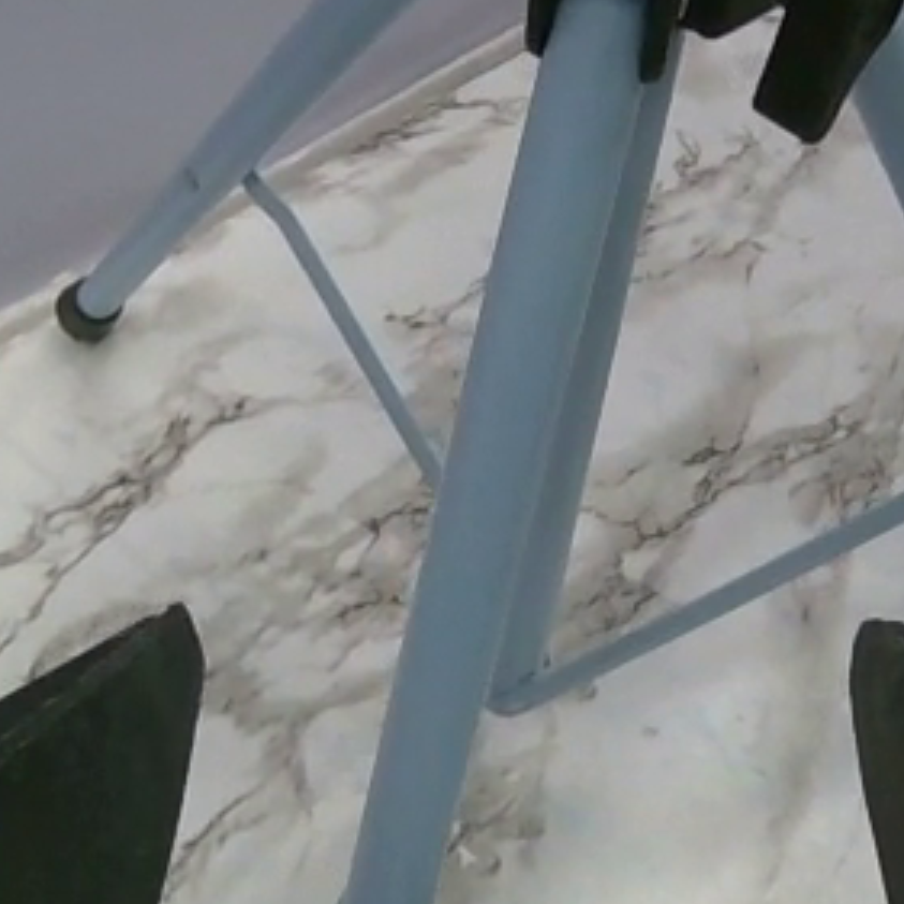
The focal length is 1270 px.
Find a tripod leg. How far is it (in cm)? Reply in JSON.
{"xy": [587, 98], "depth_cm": 15.1}
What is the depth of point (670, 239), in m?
0.50
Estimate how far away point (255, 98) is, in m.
0.26
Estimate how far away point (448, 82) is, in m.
0.55
